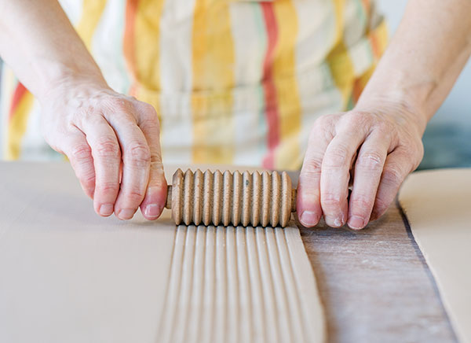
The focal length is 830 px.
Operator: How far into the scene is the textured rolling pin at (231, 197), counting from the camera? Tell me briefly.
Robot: Maybe 23.9 in.
